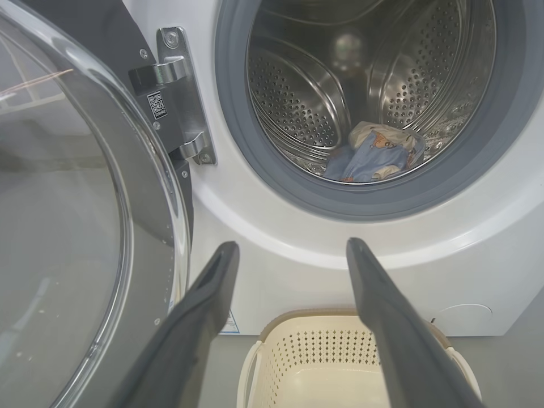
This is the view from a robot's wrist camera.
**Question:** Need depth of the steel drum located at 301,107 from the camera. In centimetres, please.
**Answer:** From the lens, the steel drum located at 301,107 is about 63.2 centimetres away.

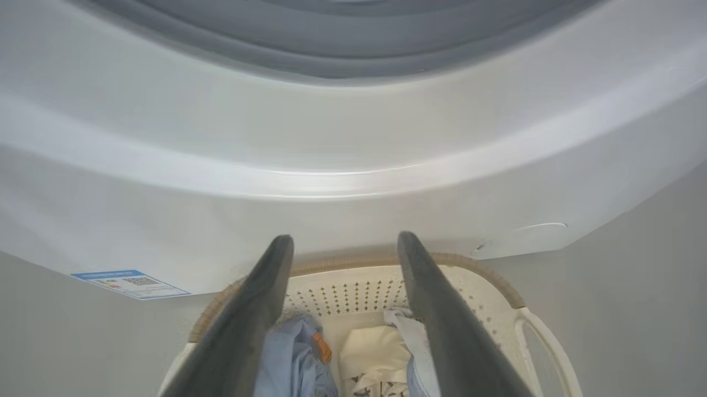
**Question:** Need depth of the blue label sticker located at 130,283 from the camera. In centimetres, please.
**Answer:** From the lens, the blue label sticker located at 130,283 is about 27.4 centimetres away.

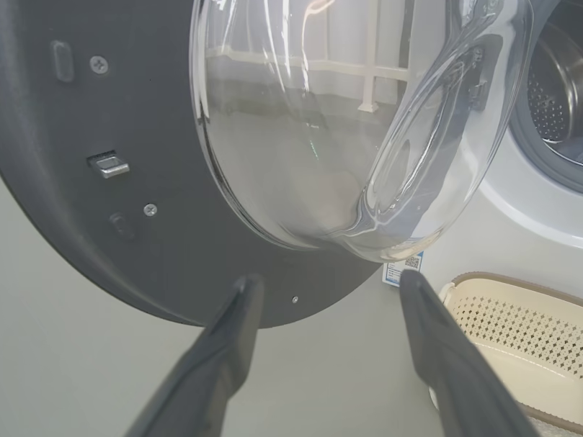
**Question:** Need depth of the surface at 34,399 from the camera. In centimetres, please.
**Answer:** From the lens, the surface at 34,399 is about 56.9 centimetres away.

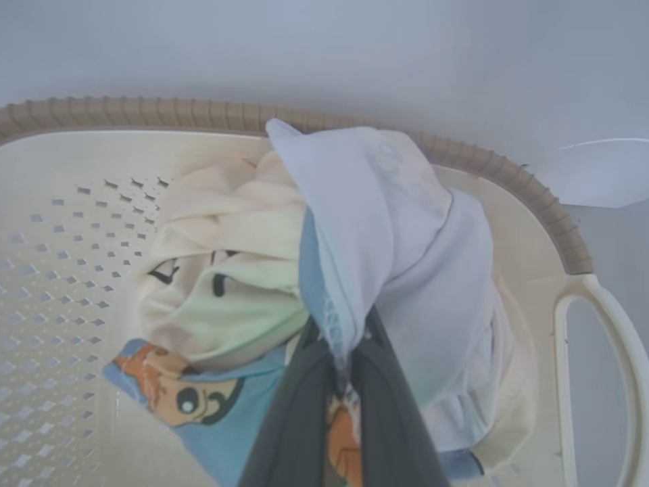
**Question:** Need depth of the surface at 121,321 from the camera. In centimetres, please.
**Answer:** From the lens, the surface at 121,321 is about 25.6 centimetres away.

